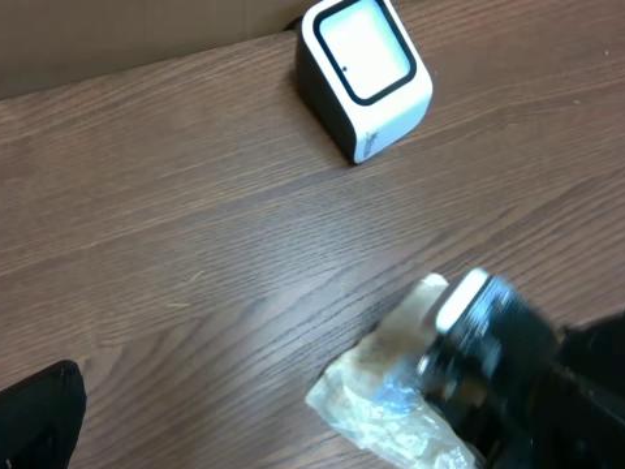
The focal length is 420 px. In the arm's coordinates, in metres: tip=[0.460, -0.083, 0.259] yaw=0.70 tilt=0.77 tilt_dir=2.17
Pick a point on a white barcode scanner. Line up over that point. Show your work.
White barcode scanner: at (365, 82)
Spot straight below the gripper: (268, 375)
Error right in the image ~ 0.071 m
Error up in the image ~ 0.233 m
Image right, in the arm's axes = (cos(yaw), sin(yaw)) = (cos(0.70), sin(0.70)) = (0.765, 0.644)
Image up, in the arm's axes = (-sin(yaw), cos(yaw)) = (-0.644, 0.765)
Move = error right * image right + error up * image up = 0.071 * (0.765, 0.644) + 0.233 * (-0.644, 0.765) = (-0.096, 0.224) m
Target = tip + move = (0.460, -0.083) + (-0.096, 0.224) = (0.364, 0.141) m
Distance to move = sqrt((-0.096)**2 + 0.224**2) = 0.244 m
Lined up before moving (within 0.02 m)? 0.244 >= 0.02, so no
